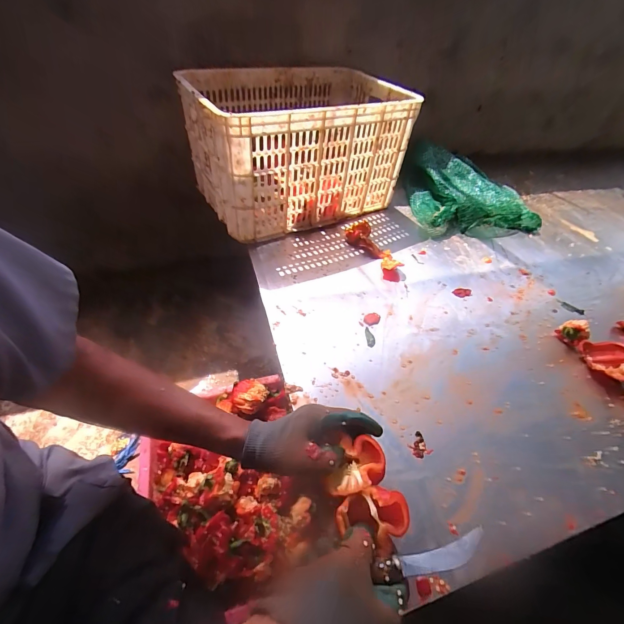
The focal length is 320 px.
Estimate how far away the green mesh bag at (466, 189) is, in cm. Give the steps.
Opposite edges: (412, 149), (536, 232)
Real size ≈ 44.7 cm
Apparent size = √((536 - 412)² + (232 - 149)²) = 149 px
Depth = focal length · real size / apparent size = 320 · 44.7 / 149 = 96.0 cm
